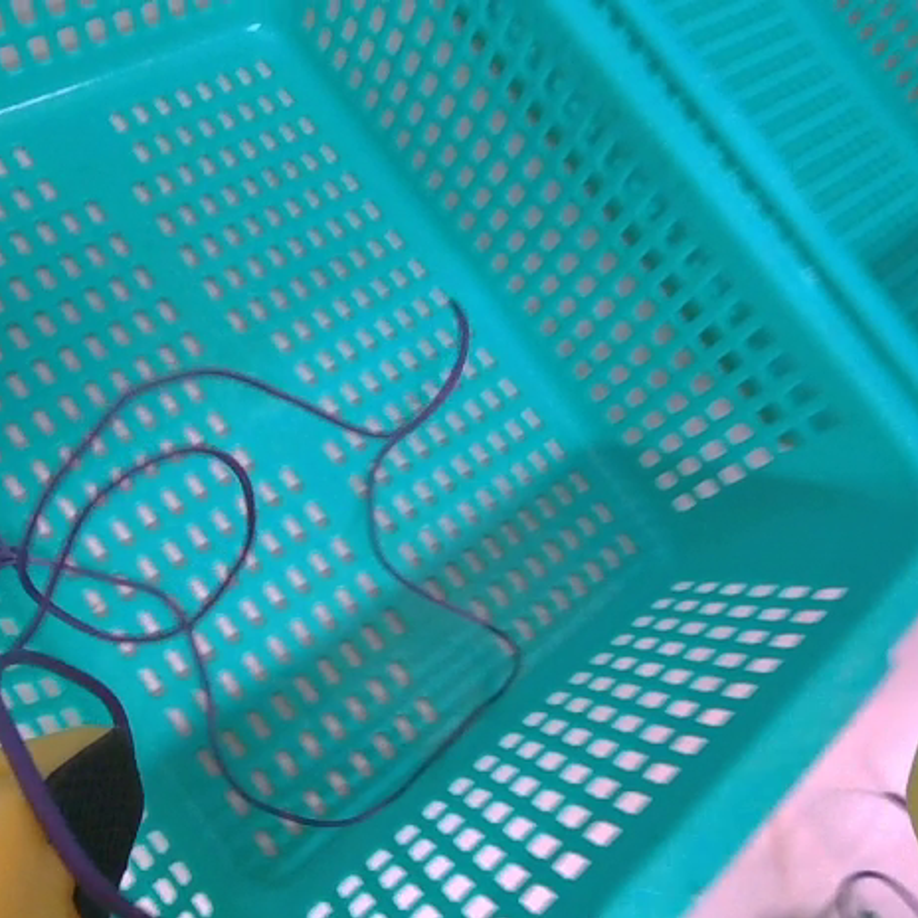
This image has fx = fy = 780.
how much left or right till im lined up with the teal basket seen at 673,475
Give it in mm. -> About 59 millimetres to the right, I think.
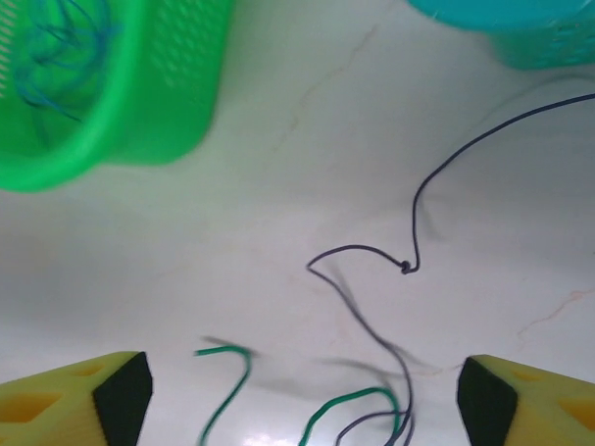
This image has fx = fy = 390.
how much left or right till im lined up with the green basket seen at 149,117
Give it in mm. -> About 75 millimetres to the left, I think.
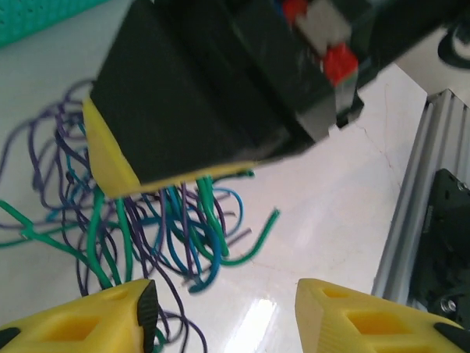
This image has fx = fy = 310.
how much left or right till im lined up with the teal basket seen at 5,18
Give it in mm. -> About 147 millimetres to the left, I think.
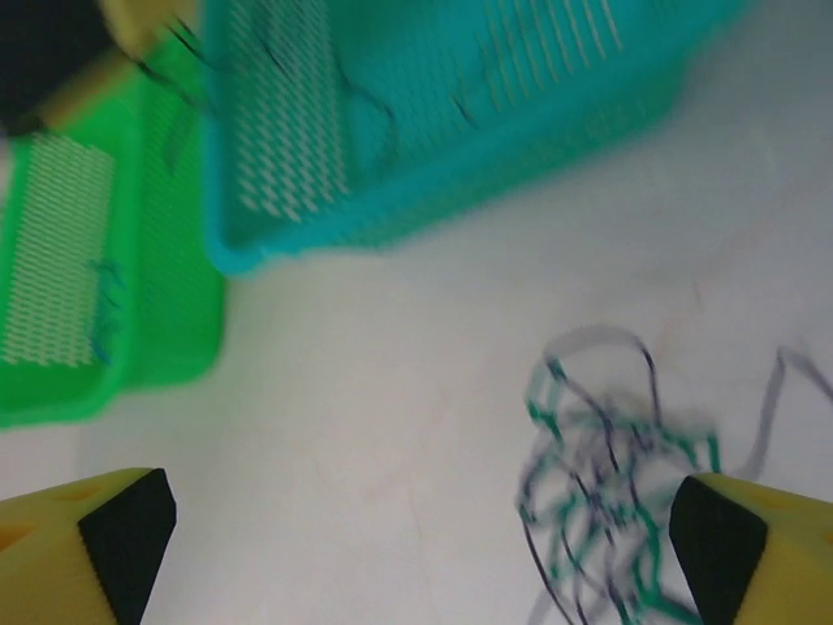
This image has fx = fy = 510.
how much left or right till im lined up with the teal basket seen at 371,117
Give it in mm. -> About 35 millimetres to the left, I think.
